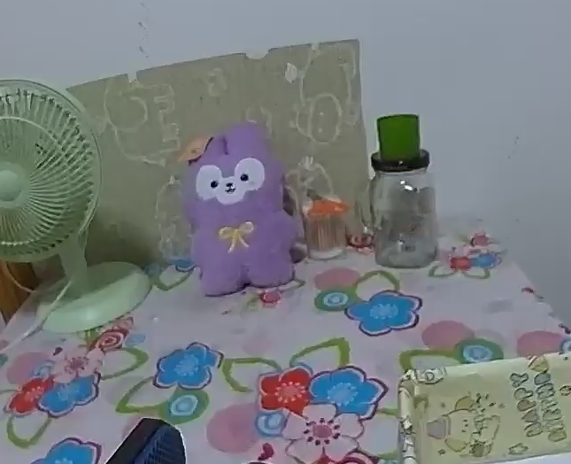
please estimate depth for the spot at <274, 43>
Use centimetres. The spot at <274, 43> sits about 72.5 cm away.
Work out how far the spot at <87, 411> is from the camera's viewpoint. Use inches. 20.1 in or so.
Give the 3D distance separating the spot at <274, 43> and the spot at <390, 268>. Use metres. It comes to 0.345 m.
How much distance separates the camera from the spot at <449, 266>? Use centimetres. It's about 66.5 cm away.
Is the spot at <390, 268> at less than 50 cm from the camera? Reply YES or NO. NO
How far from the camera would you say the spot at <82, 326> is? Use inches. The spot at <82, 326> sits about 26.4 in away.
